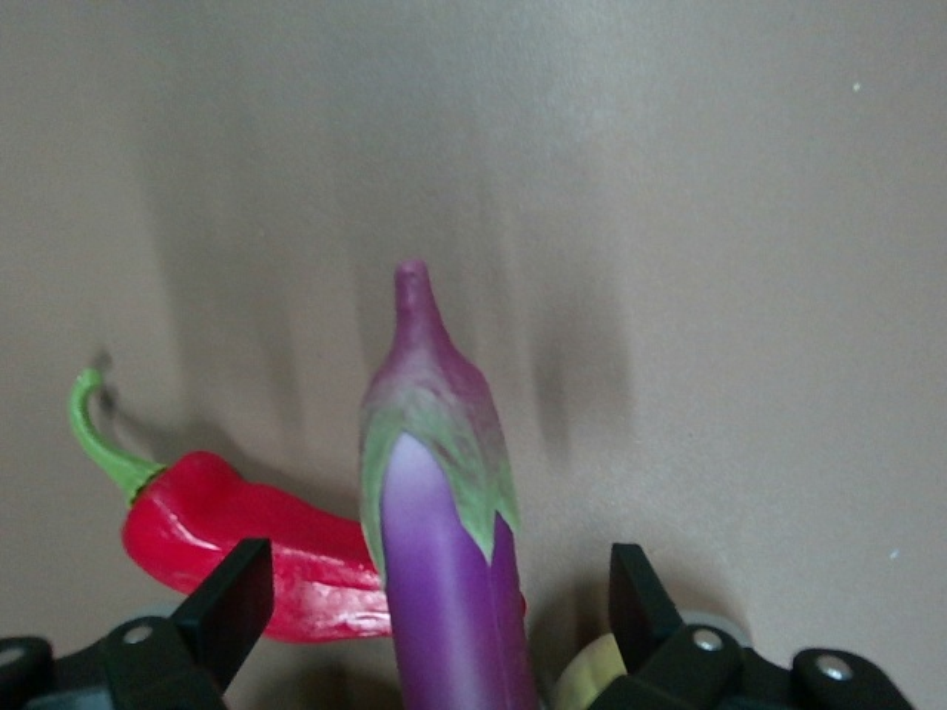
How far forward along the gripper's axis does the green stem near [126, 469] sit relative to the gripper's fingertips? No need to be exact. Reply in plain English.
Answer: To be level with the green stem near [126, 469], the gripper must still advance 3 centimeters.
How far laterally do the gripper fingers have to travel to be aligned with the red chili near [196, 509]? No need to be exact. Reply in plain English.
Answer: The side-to-side move that centers the gripper on the red chili near [196, 509] is 8 centimeters left.
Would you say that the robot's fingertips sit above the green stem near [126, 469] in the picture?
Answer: No.
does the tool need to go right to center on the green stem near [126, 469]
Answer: No.
